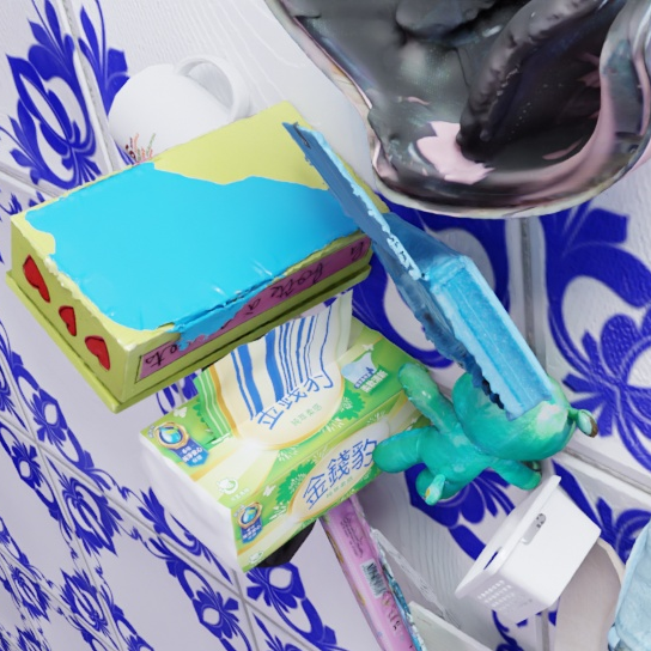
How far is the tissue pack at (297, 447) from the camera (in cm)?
77.6
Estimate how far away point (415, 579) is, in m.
0.911
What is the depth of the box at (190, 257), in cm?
72.2
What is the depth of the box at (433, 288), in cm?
61.6
